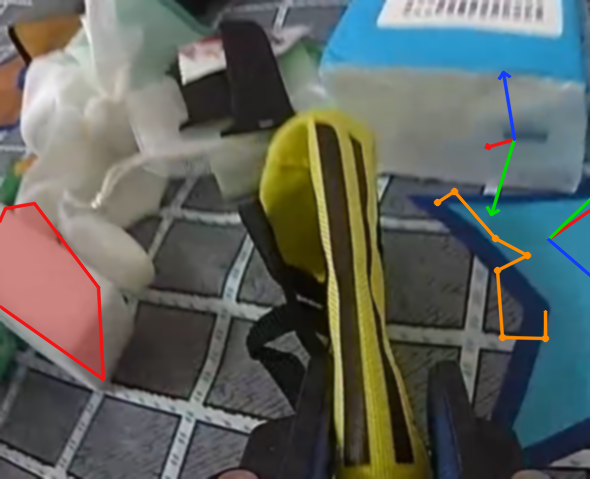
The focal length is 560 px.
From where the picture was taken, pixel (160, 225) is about 0.234 m away.
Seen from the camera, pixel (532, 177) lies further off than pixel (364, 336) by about 0.081 m.
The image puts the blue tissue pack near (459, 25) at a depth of 0.174 m.
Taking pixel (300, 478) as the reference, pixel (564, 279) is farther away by 0.084 m.
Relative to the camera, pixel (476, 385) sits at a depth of 0.158 m.
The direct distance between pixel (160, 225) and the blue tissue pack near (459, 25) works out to 0.142 m.
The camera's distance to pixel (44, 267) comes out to 0.178 m.
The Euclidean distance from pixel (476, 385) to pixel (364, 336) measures 0.069 m.
